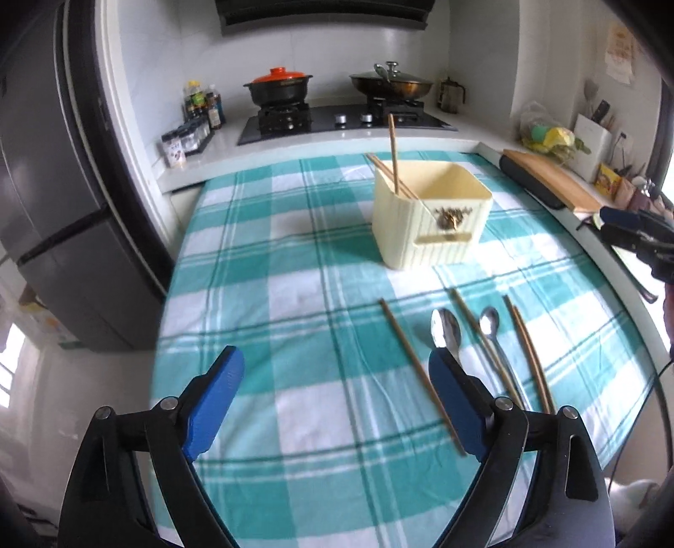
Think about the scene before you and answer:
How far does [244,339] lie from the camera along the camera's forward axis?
32.0 centimetres

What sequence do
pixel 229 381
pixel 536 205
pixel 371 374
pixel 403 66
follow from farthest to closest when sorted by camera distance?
pixel 403 66 > pixel 536 205 > pixel 371 374 > pixel 229 381

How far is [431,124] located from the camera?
2.521 ft

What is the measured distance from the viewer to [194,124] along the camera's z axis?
66.0cm

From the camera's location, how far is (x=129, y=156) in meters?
0.454

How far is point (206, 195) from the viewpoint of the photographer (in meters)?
0.588

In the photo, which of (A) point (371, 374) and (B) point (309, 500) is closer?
(B) point (309, 500)

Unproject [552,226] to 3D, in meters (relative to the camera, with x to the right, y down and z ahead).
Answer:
(0.537, -0.130, 0.467)

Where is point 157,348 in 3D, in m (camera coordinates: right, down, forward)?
(-0.259, 0.102, 0.308)

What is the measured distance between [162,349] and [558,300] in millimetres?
648

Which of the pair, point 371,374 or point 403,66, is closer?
point 371,374

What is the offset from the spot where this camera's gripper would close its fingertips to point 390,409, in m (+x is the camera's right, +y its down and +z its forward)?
(0.061, 0.108, 0.125)

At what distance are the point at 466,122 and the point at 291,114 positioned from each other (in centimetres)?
74.1

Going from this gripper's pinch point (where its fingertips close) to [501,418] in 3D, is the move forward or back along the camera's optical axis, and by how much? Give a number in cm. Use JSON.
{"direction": "back", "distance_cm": 6.9}

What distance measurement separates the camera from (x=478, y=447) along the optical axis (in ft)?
0.198

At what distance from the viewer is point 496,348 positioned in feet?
0.955

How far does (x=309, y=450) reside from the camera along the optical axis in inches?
8.99

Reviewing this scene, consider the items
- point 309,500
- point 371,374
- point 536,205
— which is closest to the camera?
point 309,500

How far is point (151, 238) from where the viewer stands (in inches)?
25.49

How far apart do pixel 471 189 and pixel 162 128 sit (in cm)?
88.5

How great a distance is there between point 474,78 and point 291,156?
3.133 ft

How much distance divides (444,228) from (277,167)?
489 millimetres

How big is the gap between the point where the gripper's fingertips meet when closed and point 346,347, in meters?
0.187

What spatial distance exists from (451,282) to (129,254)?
911 mm

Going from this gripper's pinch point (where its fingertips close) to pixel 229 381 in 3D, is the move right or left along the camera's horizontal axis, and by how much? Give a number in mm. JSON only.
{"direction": "left", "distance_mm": 44}

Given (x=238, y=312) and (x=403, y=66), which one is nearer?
(x=238, y=312)

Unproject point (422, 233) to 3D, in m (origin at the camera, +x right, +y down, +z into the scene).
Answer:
(0.120, -0.063, 0.338)
